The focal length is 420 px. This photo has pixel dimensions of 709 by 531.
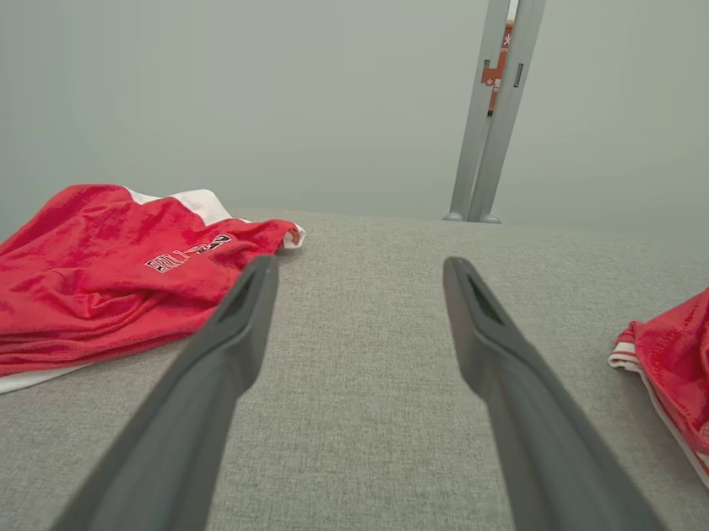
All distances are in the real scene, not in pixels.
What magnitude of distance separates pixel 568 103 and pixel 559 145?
69 millimetres

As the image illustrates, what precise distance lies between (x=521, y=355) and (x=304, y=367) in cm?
19.0

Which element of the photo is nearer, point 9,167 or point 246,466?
point 246,466

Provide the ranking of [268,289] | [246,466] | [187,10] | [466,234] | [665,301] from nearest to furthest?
[268,289], [246,466], [665,301], [466,234], [187,10]

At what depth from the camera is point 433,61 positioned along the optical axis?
0.621m

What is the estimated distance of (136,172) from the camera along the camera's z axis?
0.723 meters

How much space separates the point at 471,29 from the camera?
596 millimetres

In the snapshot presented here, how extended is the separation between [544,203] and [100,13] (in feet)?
2.600

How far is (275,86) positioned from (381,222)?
1.188 ft

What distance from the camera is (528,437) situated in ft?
0.211

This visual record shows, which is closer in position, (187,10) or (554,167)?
(187,10)

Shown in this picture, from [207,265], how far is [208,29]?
0.493 metres

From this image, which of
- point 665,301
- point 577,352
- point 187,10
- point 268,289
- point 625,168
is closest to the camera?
point 268,289

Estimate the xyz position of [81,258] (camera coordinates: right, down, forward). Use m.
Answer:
(-0.208, -0.005, 0.307)

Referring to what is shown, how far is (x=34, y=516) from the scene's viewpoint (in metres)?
0.177

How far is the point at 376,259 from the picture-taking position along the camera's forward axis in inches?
14.14

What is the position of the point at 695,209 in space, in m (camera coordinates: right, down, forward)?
(0.622, -0.102, 0.738)

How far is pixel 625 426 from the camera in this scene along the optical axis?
0.228 m

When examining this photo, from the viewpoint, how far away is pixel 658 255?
400 millimetres

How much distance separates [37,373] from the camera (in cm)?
23.5

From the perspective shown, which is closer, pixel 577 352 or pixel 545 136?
pixel 577 352

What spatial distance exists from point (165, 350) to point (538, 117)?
65.5 cm

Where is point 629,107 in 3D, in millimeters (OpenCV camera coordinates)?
(442, -254, 647)
